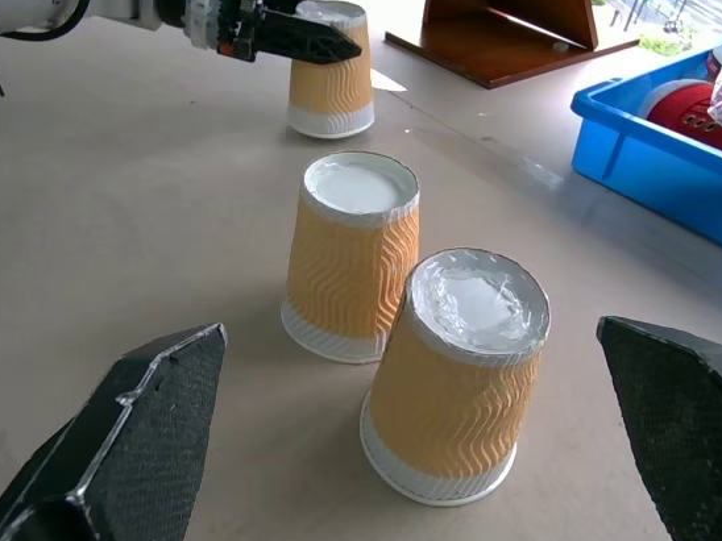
> Looking at this photo, what's the depth of the point at (372, 150)? Answer in inches. Round it. Write numbers in words.
seventeen inches
> the depth at the point at (600, 540)? Answer in inches. Round it. Write numbers in words.
eight inches
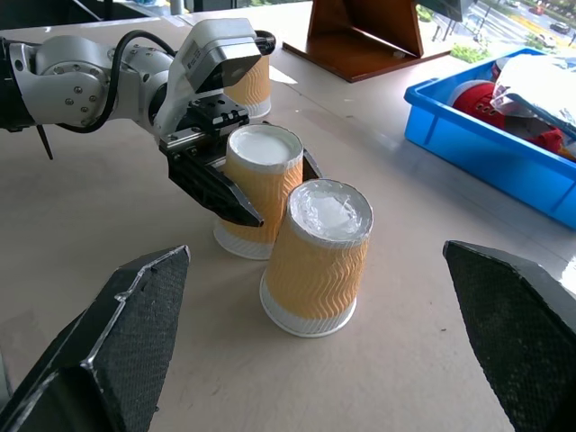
> Looking at this photo, what's the depth of the point at (376, 282)? Answer in inches. Round it. Write numbers in words.
eleven inches
> the depth at the point at (203, 409)? Answer in inches. Round it. Write numbers in words.
eight inches
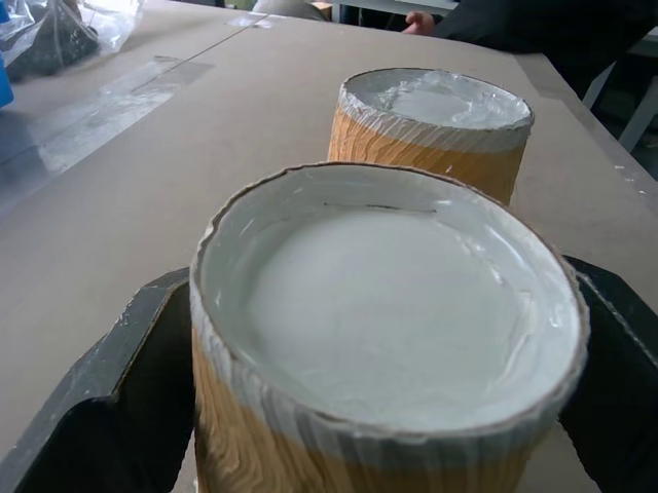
> Looking at this photo, what's the depth of the point at (104, 48)? Answer in inches. Round it. Write numbers in words.
fifteen inches
> the depth at the point at (63, 223)? Answer in inches. Round it. Write numbers in words.
seven inches
